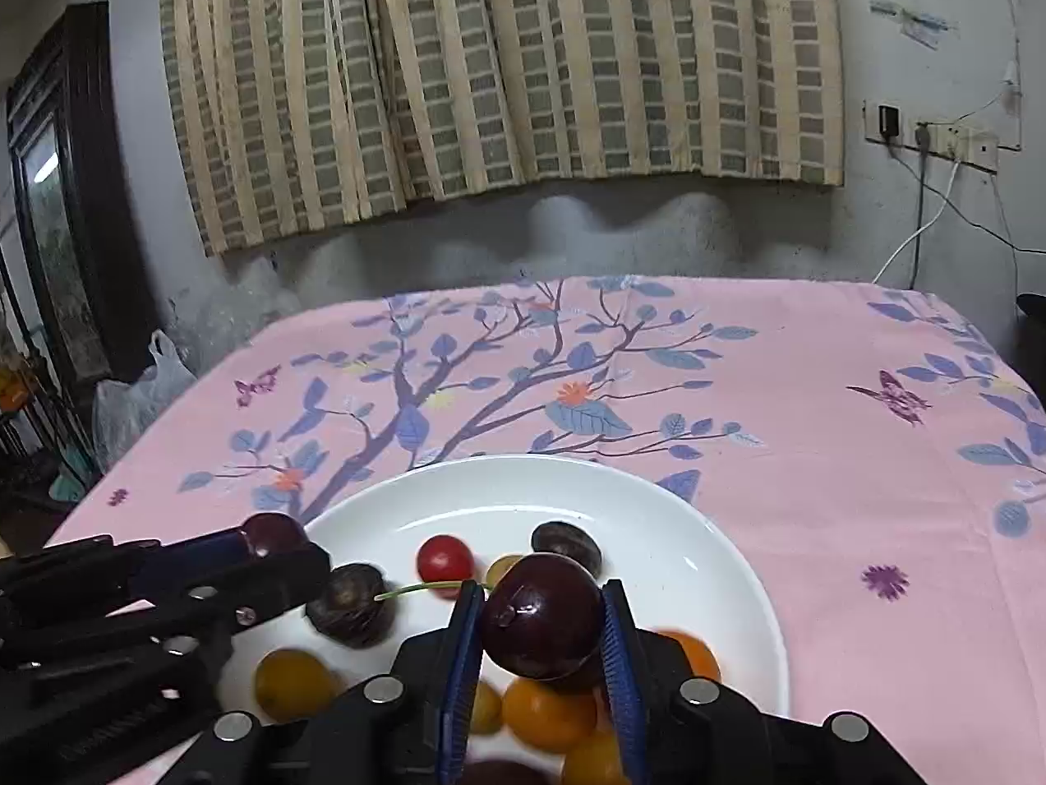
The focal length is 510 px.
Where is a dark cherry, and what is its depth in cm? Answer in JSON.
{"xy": [541, 621], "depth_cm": 10.9}
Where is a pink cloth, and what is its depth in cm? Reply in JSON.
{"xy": [948, 574], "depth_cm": 20.1}
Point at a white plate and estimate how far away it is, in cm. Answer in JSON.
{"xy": [679, 566], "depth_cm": 22.8}
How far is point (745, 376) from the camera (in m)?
0.376
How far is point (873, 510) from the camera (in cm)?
25.1
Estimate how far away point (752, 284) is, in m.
0.492
